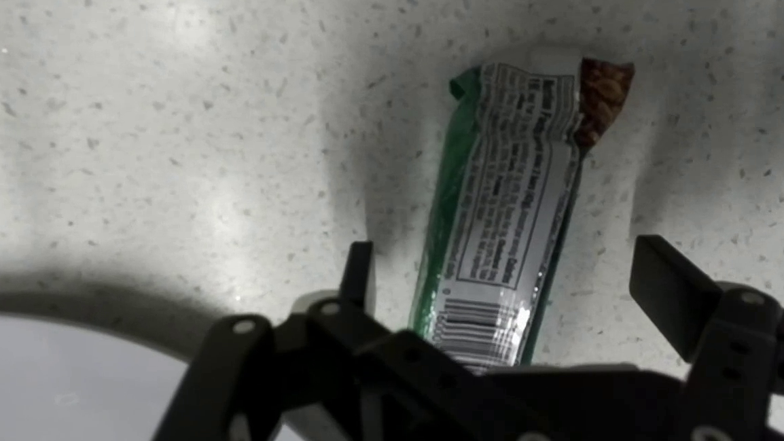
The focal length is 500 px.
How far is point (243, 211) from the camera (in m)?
0.165
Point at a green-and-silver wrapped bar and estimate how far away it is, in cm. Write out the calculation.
Position in the image: (498, 216)
Edges: (439, 176), (566, 223)
Apparent size = sqrt((566 - 439)**2 + (223 - 176)**2) = 135 px
Real size ~ 4.1 cm
Depth = focal length * real size / apparent size = 500 * 4.1 / 135 = 15.2 cm
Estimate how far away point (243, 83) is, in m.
0.154
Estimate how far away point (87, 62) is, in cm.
14.9
